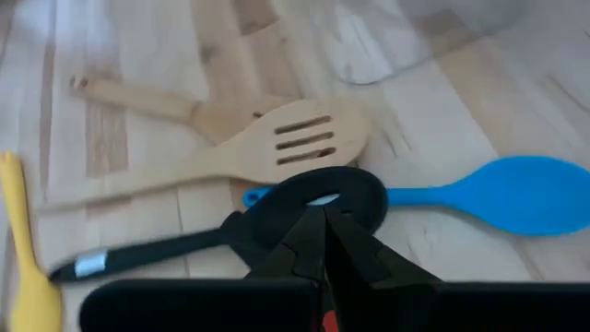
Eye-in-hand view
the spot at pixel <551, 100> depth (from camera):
18 centimeters.
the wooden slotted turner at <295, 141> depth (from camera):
21 centimeters.
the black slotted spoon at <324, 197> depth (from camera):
18 centimeters.
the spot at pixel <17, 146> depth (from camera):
31 centimeters.
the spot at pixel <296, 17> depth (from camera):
27 centimeters.
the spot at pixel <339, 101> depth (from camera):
21 centimeters.
